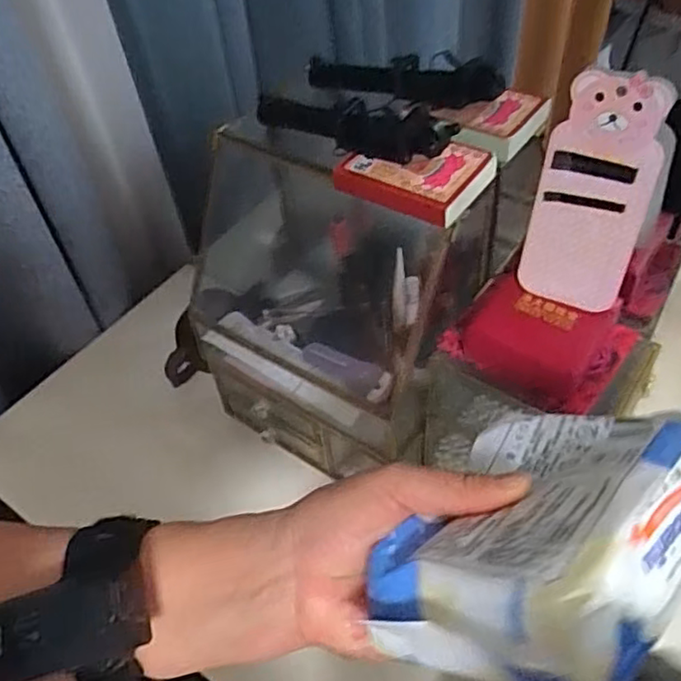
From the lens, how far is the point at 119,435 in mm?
815

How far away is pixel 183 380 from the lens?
81.0 centimetres

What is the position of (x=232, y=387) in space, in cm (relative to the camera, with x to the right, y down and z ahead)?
(-11.5, 5.0, 70.5)

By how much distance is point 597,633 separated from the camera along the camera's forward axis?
0.694 feet

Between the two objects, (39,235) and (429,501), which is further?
(39,235)

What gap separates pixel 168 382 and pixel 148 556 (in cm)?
52.8

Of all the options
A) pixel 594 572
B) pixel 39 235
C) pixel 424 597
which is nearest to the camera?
pixel 594 572

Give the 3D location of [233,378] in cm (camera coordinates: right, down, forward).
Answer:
(-11.2, 3.9, 69.1)

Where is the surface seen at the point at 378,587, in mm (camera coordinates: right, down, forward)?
(16, 101, 269)

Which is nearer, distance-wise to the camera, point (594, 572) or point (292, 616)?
point (594, 572)

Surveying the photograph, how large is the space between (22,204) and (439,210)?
470mm

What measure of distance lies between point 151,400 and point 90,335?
0.139 metres

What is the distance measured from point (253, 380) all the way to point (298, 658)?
10.33 inches

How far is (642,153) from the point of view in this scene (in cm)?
42.9

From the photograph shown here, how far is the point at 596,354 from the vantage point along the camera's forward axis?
0.510 metres

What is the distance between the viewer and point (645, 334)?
0.542 m

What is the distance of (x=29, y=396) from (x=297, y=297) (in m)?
0.362

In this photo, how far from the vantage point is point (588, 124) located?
0.438 meters

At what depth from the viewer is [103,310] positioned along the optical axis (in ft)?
2.727

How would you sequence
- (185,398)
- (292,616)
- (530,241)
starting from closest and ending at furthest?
(292,616) < (530,241) < (185,398)

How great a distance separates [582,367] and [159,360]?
517 mm

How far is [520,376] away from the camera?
1.684 ft

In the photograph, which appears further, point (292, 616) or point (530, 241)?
point (530, 241)
